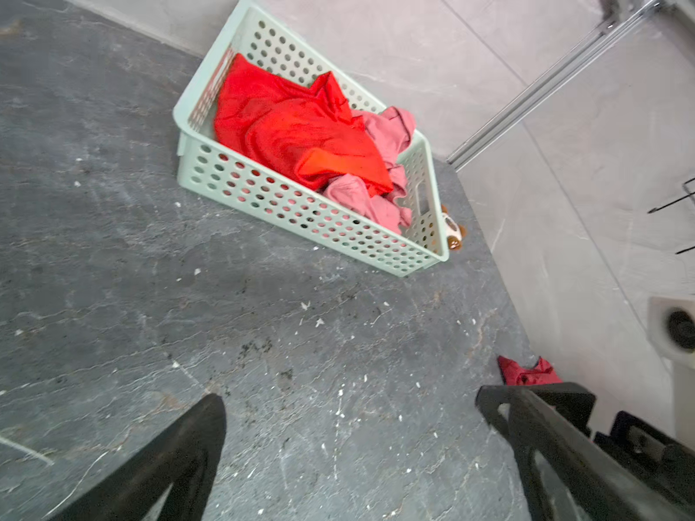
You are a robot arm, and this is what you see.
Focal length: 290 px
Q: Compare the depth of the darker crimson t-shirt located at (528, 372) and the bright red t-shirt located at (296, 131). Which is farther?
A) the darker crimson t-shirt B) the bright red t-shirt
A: A
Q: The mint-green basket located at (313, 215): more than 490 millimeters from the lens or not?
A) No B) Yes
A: A
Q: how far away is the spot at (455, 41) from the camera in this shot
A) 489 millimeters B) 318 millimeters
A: A
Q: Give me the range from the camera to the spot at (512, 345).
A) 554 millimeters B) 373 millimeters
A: A
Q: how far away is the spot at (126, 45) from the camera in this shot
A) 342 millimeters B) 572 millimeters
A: A
